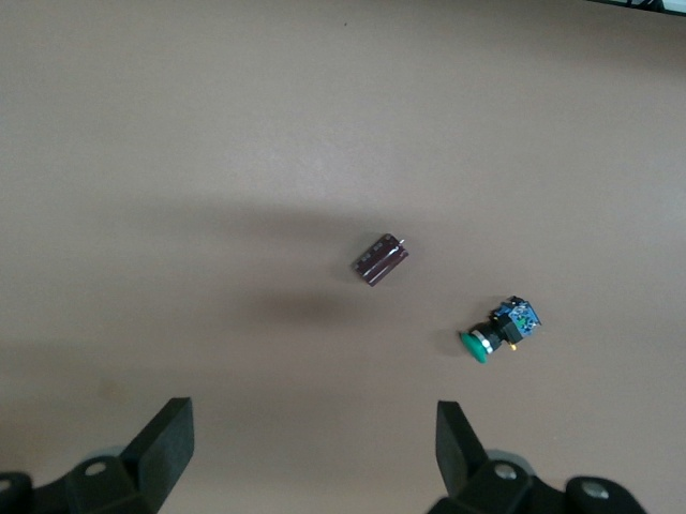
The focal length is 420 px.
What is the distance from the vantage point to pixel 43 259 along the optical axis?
1.366 feet

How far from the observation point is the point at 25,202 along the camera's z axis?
406mm

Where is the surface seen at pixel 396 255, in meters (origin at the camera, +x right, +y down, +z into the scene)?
(0.051, -0.003, 0.420)

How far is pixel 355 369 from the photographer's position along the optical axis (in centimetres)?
46.2

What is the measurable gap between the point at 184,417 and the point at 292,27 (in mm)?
379

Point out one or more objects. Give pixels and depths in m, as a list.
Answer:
- dark cylinder [381,259]: 0.419 m
- green-capped switch [501,331]: 0.444 m

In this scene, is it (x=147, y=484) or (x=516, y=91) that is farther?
(x=516, y=91)

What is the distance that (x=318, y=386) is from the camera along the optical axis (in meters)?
0.462

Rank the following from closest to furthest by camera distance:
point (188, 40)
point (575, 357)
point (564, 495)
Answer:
point (564, 495), point (188, 40), point (575, 357)

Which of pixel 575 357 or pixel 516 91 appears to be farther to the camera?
pixel 575 357

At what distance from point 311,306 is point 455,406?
12.47 inches

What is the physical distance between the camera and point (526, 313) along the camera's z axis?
440 mm

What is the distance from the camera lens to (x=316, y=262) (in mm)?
438

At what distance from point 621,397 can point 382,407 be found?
0.954 feet

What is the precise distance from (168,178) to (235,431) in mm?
284

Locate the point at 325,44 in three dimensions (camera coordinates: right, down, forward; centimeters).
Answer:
(-2.0, -21.0, 40.3)

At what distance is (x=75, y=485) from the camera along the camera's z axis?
0.100 meters

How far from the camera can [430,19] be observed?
1.334ft
